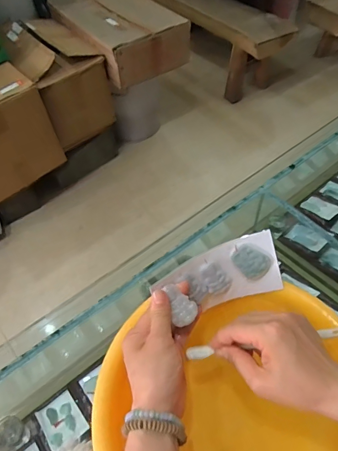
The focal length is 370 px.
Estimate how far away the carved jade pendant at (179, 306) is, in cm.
39.9
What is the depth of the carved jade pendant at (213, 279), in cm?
43.3
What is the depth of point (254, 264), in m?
0.430
